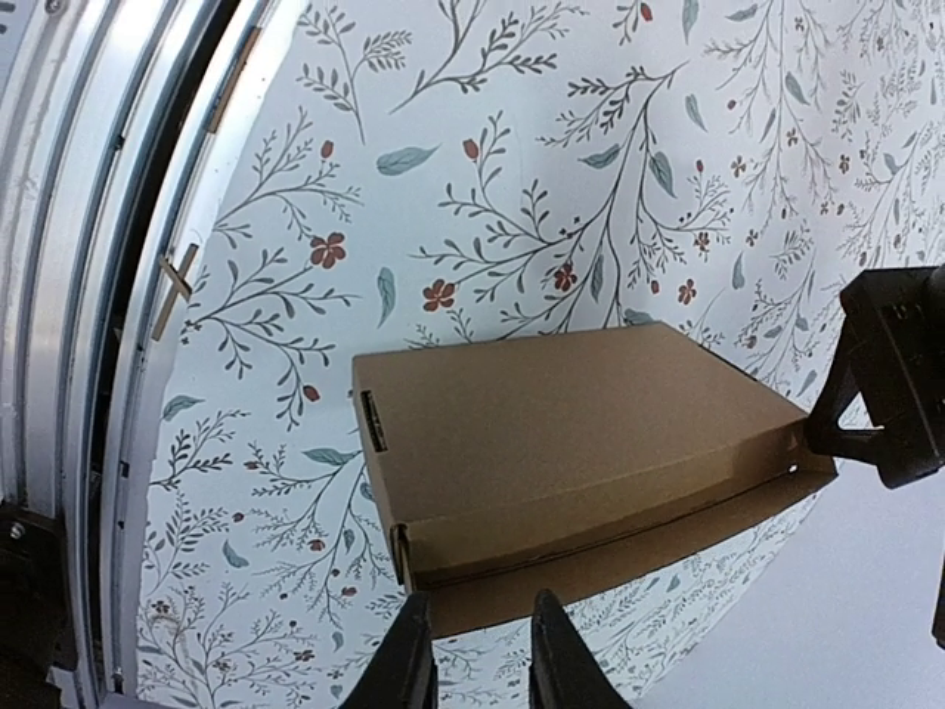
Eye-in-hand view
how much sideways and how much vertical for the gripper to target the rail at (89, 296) Adjust 19.7 cm to the left and 2.7 cm up.
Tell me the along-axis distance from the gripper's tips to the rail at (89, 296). 13.6 cm along the approach axis.
